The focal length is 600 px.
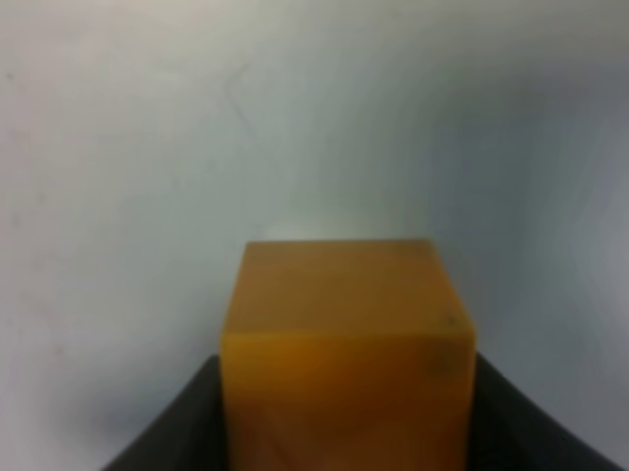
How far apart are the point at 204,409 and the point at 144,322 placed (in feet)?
0.15

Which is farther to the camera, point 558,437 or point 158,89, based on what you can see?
point 158,89

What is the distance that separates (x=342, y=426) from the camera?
0.11m

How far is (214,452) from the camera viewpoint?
102mm

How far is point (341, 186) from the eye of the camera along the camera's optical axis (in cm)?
13.1

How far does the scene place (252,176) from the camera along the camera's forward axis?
130mm

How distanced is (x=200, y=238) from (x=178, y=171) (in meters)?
0.02

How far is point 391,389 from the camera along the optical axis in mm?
104

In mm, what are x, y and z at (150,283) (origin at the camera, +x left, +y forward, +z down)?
(38, 136, 11)

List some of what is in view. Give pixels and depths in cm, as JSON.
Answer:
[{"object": "orange cube", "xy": [347, 343], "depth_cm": 10.1}]

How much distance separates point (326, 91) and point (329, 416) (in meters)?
0.06

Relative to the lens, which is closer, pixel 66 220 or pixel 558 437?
pixel 558 437

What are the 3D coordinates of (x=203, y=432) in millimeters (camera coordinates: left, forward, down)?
(18, 96, 31)

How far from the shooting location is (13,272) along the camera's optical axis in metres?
0.13

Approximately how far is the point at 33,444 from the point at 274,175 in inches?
3.53

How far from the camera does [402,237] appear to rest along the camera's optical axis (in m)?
0.14

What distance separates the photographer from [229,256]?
0.444 feet

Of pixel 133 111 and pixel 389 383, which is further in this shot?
pixel 133 111
